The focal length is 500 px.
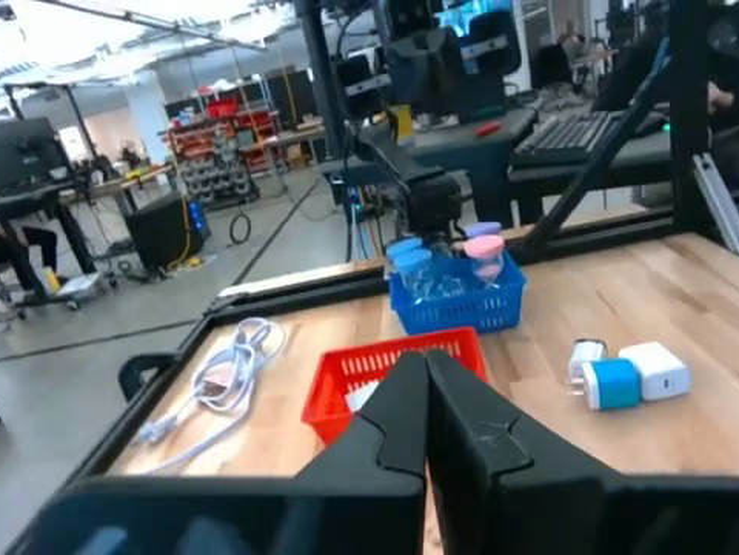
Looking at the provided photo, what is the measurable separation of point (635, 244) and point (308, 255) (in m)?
2.977

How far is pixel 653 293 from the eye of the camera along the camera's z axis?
0.550 metres

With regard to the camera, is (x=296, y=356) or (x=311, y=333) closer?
(x=296, y=356)

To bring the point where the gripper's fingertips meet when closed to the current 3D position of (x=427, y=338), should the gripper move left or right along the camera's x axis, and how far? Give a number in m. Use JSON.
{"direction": "right", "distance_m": 0.043}

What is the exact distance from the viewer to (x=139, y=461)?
0.491 meters

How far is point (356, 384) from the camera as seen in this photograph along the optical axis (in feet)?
1.611

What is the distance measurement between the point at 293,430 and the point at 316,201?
15.030 feet

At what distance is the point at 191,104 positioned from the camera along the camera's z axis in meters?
4.721

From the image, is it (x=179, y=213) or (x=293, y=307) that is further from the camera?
(x=179, y=213)

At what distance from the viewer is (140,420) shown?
1.826 feet

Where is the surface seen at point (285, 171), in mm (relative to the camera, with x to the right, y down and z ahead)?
(-869, -1094, 5215)

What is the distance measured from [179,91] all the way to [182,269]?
5.603ft

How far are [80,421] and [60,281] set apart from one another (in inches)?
90.10

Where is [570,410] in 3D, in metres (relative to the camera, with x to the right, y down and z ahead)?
(0.167, 0.111, 0.410)

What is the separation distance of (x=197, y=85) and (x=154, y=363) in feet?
15.236

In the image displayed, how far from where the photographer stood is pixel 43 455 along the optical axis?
6.981 ft

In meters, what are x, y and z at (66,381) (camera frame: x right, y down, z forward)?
(-1.679, 0.578, 2.774)

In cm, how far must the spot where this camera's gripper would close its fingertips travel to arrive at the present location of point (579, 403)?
36.1

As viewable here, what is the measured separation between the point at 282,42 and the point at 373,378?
481.0cm

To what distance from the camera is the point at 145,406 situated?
1.886ft

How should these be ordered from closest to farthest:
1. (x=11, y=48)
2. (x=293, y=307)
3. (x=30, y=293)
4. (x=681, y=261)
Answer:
1. (x=681, y=261)
2. (x=293, y=307)
3. (x=30, y=293)
4. (x=11, y=48)

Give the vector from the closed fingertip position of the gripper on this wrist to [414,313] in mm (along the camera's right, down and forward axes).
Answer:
(38, 20, 437)

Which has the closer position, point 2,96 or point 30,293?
point 30,293

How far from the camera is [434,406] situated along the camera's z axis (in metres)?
0.082

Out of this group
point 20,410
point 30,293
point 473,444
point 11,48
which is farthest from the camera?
point 11,48

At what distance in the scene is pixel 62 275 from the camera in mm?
4217

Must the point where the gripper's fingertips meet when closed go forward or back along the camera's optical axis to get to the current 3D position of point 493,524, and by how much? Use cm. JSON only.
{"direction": "back", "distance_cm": 4.9}
